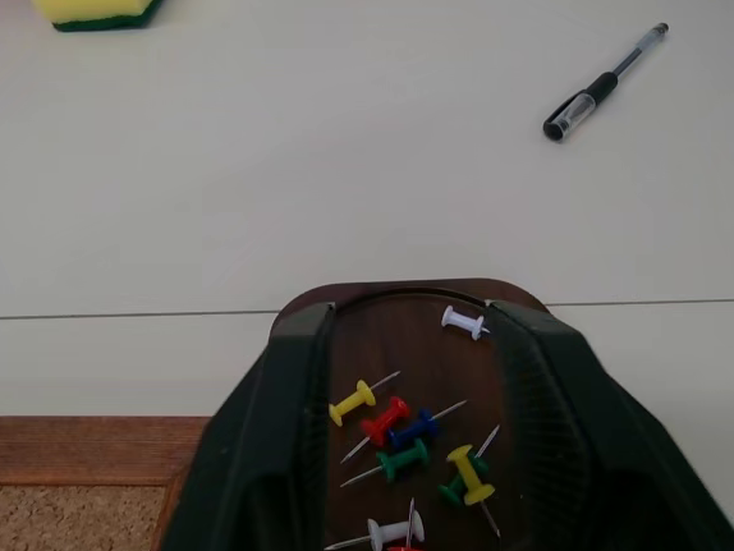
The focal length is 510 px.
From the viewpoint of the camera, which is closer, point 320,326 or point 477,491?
point 320,326

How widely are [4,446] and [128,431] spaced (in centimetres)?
3.4

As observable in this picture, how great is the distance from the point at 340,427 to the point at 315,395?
0.09 metres

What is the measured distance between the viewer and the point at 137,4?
34.6 centimetres

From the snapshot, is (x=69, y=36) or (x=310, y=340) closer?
(x=310, y=340)

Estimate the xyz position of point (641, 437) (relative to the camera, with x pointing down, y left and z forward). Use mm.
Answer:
(20, -33, 61)

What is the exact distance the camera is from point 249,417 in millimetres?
63

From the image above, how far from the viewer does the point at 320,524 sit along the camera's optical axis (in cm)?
6.8

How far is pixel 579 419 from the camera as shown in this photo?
61 mm

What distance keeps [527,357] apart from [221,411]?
0.04 metres

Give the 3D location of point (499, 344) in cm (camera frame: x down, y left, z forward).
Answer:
(1.3, -2.4, 9.3)

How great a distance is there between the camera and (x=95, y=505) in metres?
0.13

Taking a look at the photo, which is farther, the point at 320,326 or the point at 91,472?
the point at 91,472

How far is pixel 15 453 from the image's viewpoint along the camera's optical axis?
0.14 metres

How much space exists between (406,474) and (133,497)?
0.247ft

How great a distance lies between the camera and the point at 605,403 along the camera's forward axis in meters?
0.06

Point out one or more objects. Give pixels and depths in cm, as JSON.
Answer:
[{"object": "pen", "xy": [602, 82], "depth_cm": 27.9}, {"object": "pushpins", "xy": [403, 459], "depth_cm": 15.0}]

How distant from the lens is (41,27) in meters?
0.36
